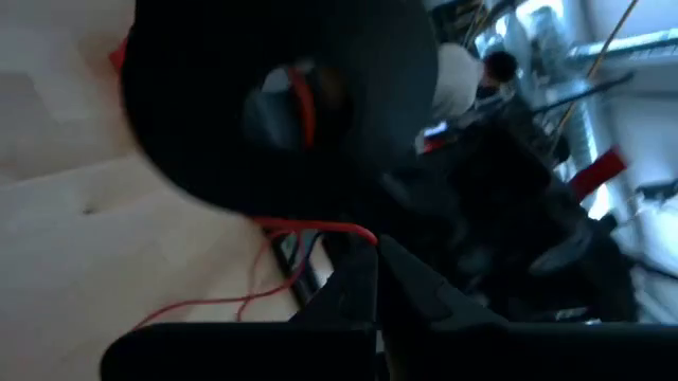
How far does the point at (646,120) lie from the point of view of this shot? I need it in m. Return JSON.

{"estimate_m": 3.22}

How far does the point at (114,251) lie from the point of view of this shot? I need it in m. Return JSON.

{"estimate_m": 0.30}

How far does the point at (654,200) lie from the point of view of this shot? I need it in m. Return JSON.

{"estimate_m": 3.35}

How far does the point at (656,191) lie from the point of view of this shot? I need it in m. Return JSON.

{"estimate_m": 3.33}

